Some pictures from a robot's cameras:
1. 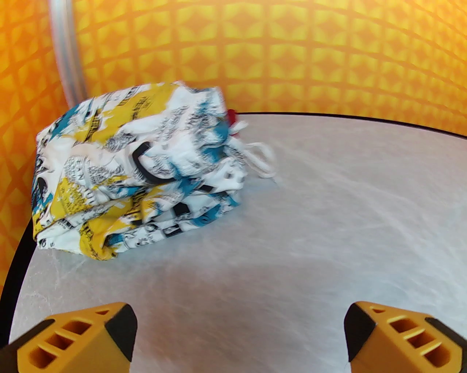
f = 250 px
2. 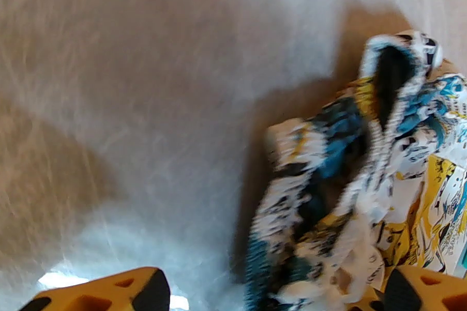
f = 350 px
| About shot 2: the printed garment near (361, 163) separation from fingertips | 0.081 m. |
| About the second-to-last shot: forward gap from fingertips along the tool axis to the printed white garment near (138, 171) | 0.142 m. |
